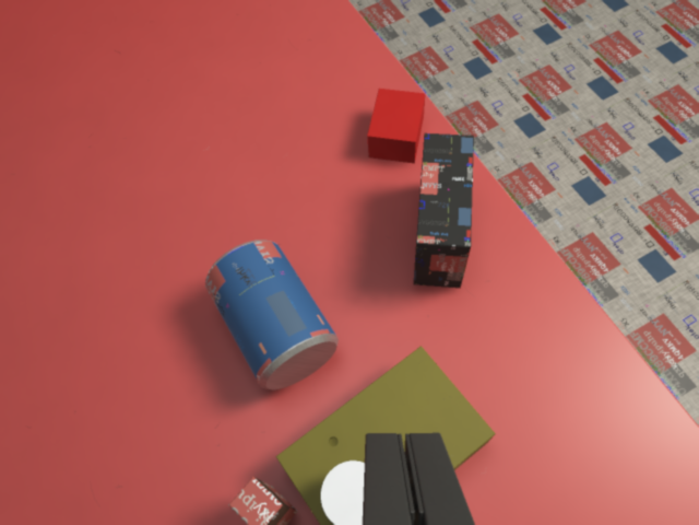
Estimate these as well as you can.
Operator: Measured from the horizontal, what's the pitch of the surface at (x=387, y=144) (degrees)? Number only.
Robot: 90
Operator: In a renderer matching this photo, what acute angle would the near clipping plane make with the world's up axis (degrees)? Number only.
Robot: 64
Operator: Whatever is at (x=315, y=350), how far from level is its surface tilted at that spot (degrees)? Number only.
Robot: 89
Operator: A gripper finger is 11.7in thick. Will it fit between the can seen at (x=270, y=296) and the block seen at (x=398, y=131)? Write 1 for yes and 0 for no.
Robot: 0
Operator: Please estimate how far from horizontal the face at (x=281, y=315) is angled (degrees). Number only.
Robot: 8
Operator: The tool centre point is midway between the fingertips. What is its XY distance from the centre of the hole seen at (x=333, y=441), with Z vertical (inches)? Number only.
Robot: 2.8
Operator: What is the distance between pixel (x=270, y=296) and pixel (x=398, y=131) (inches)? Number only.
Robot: 8.7
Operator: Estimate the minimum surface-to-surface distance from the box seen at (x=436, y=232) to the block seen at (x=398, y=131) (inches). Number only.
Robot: 1.1
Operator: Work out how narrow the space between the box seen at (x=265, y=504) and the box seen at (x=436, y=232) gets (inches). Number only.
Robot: 8.4
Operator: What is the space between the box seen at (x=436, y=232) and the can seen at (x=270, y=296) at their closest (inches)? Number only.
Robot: 3.5
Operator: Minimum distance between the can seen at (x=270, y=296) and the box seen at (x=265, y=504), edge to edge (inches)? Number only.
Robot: 2.8
